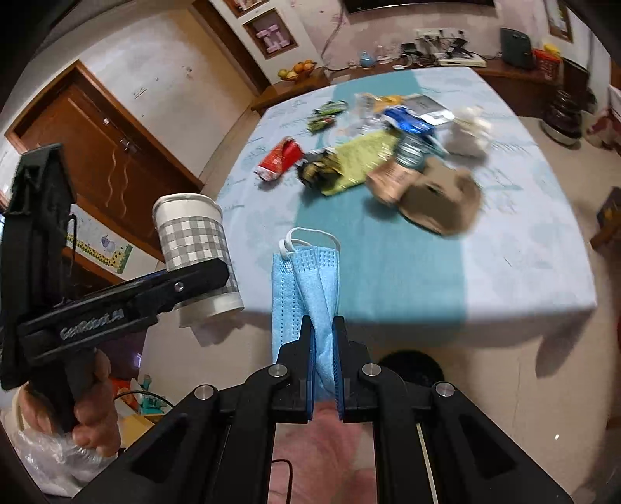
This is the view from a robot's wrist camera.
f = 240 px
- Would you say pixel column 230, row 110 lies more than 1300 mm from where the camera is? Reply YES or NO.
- YES
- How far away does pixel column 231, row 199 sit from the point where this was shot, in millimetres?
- 455 mm
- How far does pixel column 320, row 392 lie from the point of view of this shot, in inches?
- 4.5 in
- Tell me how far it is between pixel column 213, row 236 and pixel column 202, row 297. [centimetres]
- 4.7 cm
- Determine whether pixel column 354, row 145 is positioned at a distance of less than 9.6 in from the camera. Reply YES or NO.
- NO
